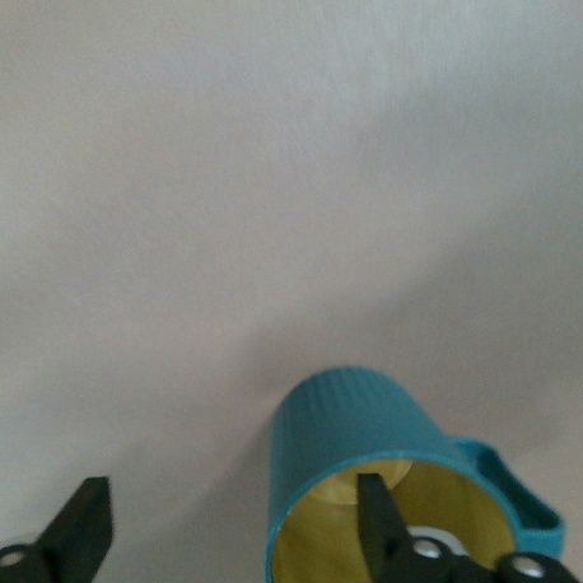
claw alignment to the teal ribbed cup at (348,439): right 0.040 m; up 0.011 m
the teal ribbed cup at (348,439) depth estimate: 0.176 m
